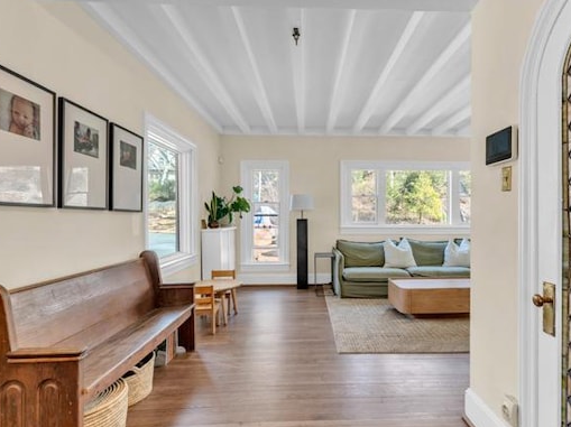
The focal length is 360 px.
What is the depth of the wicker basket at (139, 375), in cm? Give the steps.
Opposite edges: (154, 351), (129, 406)
True size ≈ 40.6 cm
Size in pixels = √((154 - 129)² + (406 - 351)²) = 60 px
Distance from the camera = focal length × true size / size in pixels = 360 × 40.6 / 60 = 243.6 cm
